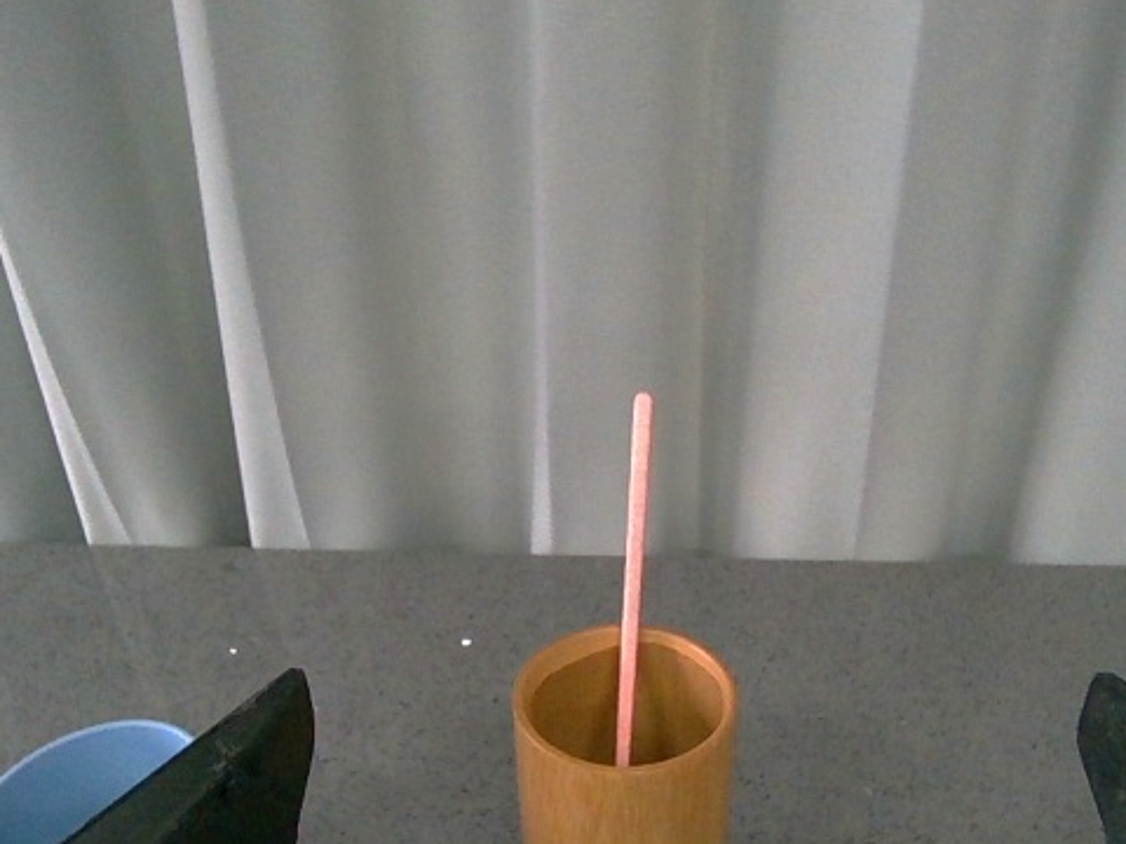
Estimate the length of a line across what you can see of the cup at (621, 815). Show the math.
Actual size ≈ 7.5 cm
Edge pixels: (521, 815), (728, 815)
Size in the image = 728 - 521 = 207 px
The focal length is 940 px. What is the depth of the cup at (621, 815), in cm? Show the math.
Distance from the camera = focal length · actual size / size in the image = 940 · 7.5 / 207 = 34.1 cm
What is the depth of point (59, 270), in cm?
55.5
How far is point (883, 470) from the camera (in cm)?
61.1
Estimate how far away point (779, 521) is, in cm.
64.3
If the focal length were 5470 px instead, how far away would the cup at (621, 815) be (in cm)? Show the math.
Distance from the camera = focal length · actual size / size in the image = 5470 · 7.5 / 207 = 198.2 cm
